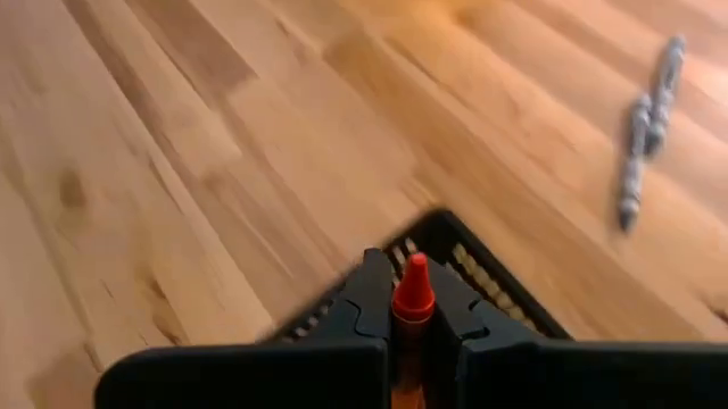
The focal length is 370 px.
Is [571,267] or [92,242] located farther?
[92,242]

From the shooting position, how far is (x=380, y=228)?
8.67 inches

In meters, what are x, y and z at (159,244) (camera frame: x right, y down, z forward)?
(-0.135, 0.025, 0.233)

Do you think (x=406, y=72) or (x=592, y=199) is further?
(x=406, y=72)

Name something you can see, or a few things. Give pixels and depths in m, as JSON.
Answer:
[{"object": "orange-red crayon", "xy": [412, 298], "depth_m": 0.072}]

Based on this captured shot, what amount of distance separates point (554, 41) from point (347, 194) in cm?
18.1

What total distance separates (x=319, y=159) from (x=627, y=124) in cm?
19.5

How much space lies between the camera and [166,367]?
0.112 feet

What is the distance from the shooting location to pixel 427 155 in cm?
23.5

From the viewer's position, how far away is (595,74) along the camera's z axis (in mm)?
242

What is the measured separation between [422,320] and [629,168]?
20.5 centimetres

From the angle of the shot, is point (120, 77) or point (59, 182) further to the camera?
point (120, 77)

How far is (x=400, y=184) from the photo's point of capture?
229 millimetres

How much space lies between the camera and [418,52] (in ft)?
0.872

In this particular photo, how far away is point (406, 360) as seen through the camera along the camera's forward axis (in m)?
0.076

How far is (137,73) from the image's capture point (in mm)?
291

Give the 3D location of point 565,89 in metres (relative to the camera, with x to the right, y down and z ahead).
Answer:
(0.128, -0.076, 0.241)

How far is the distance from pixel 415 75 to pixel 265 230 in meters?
0.147
